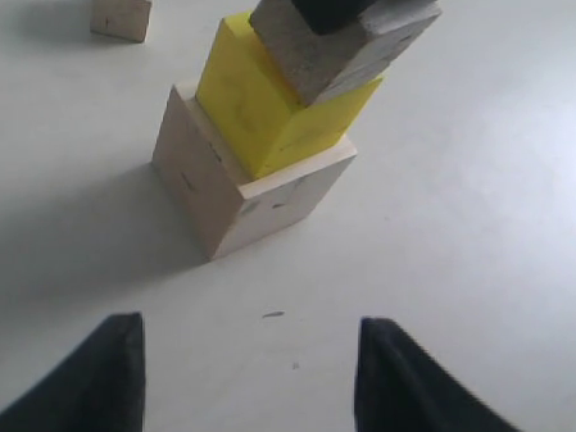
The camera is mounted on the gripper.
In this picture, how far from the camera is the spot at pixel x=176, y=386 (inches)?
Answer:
The camera sees the spot at pixel x=176, y=386 at a depth of 13.4 inches.
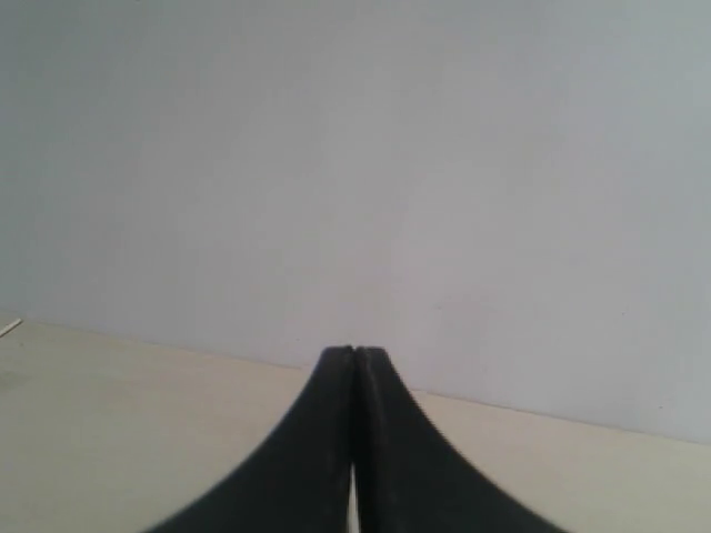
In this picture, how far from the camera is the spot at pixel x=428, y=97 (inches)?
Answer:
The camera sees the spot at pixel x=428, y=97 at a depth of 24.2 inches.
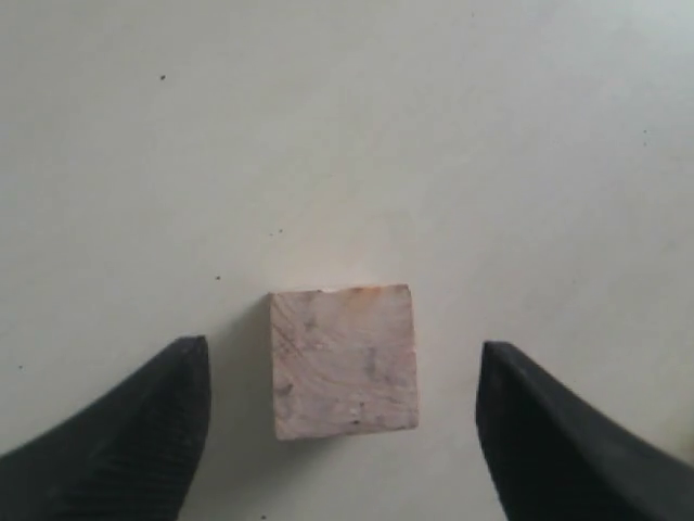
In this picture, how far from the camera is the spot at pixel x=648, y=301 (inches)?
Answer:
The camera sees the spot at pixel x=648, y=301 at a depth of 8.0 inches.
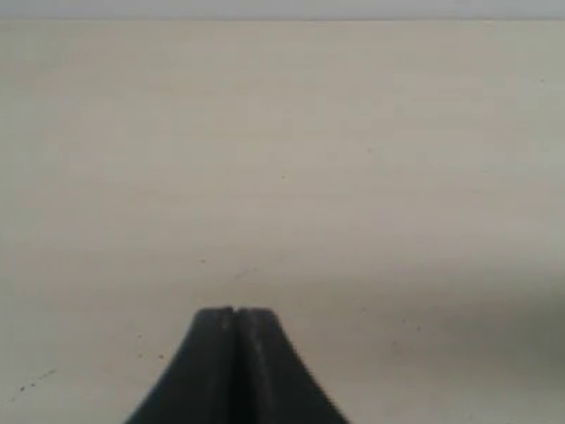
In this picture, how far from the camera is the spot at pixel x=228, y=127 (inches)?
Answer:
The camera sees the spot at pixel x=228, y=127 at a depth of 19.6 inches.
